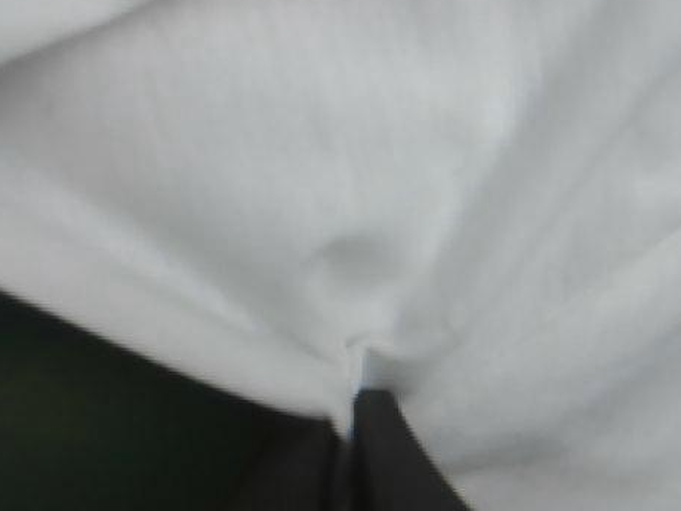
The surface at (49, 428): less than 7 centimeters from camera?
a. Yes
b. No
b.
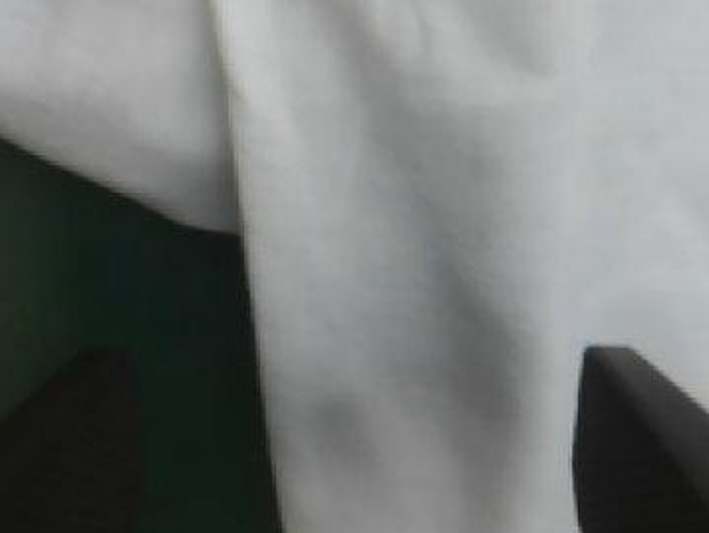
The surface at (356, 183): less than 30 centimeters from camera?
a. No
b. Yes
b.
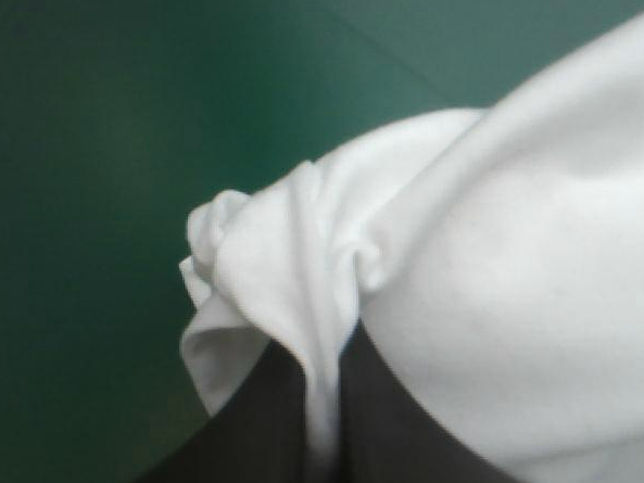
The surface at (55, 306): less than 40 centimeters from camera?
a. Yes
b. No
a.
